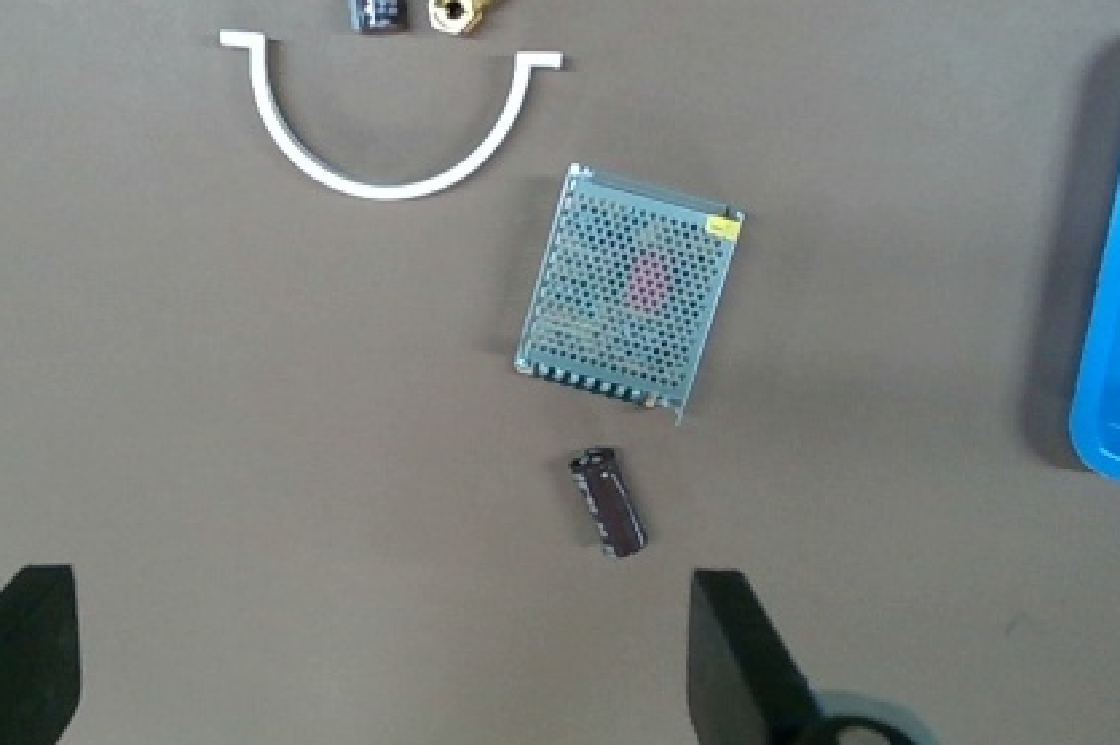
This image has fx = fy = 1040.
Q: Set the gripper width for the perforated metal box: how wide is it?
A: About 10.3 cm
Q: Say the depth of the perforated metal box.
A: About 60.1 cm
